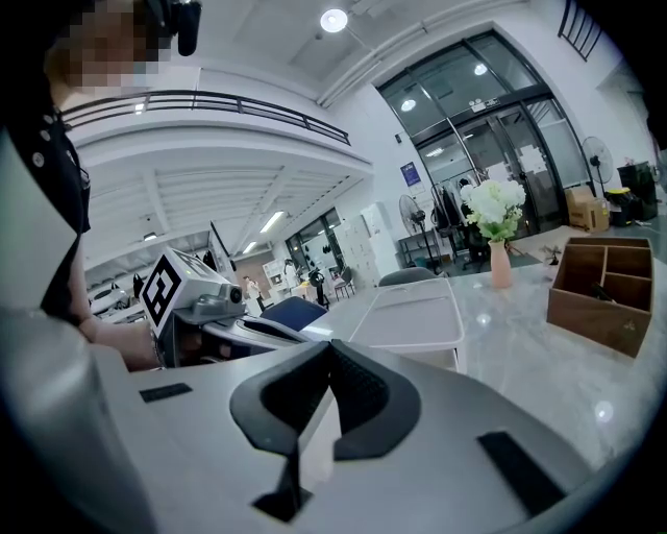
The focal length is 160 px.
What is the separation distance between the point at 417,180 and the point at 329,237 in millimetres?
2670

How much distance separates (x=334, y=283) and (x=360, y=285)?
29.08 inches

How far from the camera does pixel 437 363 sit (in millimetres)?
215

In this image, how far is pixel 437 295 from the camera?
12.22 inches

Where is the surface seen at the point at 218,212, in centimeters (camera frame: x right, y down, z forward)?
(-226.6, -100.5, 255.5)

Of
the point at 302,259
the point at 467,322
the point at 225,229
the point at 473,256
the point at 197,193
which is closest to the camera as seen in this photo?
the point at 467,322

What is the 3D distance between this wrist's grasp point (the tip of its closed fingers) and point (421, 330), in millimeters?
209

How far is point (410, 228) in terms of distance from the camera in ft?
9.906

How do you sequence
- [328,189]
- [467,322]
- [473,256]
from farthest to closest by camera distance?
[328,189]
[473,256]
[467,322]

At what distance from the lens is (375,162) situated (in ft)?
10.140

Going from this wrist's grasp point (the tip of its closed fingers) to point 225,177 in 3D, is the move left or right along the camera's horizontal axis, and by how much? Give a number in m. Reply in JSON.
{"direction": "left", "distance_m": 1.589}

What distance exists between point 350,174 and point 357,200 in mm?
762

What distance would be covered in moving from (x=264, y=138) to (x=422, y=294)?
229.8 cm

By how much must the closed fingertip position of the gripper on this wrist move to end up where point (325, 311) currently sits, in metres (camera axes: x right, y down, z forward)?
(-0.050, 0.237, 0.829)

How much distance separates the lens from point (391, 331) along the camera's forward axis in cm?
27.1

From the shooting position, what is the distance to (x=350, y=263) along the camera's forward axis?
3833 millimetres

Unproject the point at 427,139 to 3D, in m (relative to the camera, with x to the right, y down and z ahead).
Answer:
(1.934, -2.602, 2.468)

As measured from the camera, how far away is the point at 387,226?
3131 mm

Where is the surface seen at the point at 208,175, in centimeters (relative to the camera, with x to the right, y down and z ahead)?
(-171.1, -119.9, 162.0)

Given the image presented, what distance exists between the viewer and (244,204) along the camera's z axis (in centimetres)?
284.2

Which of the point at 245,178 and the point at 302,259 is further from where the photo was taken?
the point at 302,259

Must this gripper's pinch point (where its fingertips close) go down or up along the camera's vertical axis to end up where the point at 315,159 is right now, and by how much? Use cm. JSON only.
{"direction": "up", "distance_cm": 163.2}

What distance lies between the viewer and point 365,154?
3.173 metres

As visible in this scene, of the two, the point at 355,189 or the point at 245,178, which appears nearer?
the point at 245,178

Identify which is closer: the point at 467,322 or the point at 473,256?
the point at 467,322

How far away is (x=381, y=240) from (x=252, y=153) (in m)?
2.685

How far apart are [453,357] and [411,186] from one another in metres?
3.465
